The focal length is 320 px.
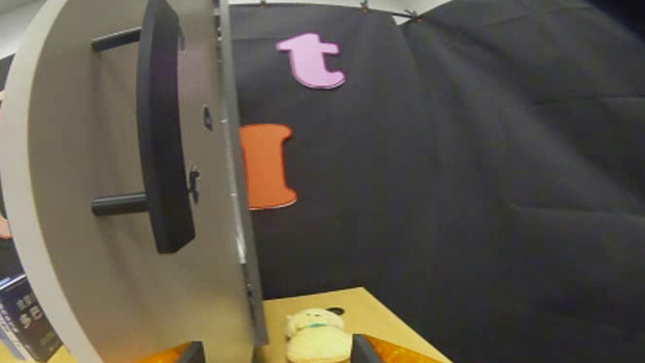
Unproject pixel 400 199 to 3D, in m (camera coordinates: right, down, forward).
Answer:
(0.268, 0.061, 1.076)

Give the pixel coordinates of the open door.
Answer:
[110, 196]

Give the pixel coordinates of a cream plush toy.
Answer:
[317, 337]

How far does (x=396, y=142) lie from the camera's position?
3.542 feet

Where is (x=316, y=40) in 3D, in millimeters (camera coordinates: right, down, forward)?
(1, -568, 1013)

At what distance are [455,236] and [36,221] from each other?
3.636ft

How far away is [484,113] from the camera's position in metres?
0.947

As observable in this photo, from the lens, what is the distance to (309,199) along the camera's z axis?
0.991 m

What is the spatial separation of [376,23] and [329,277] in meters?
1.080

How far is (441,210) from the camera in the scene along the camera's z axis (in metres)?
1.062

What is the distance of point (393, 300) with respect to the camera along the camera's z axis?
106.9cm

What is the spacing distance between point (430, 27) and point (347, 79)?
0.457 m

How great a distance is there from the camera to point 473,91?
97.1 centimetres

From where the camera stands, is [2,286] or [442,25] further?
[442,25]

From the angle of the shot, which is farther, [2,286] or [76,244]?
[2,286]

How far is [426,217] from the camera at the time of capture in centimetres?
109.8

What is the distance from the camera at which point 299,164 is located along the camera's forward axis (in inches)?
38.69

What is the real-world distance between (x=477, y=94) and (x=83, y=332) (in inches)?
45.48
